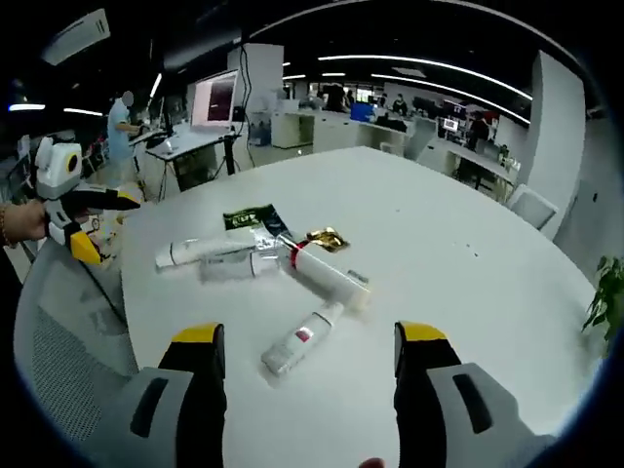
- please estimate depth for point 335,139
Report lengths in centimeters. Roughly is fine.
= 261
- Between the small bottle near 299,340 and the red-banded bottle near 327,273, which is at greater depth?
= red-banded bottle
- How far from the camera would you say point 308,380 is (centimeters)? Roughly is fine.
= 18
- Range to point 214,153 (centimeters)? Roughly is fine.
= 184
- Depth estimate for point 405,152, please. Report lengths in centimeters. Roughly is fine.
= 183
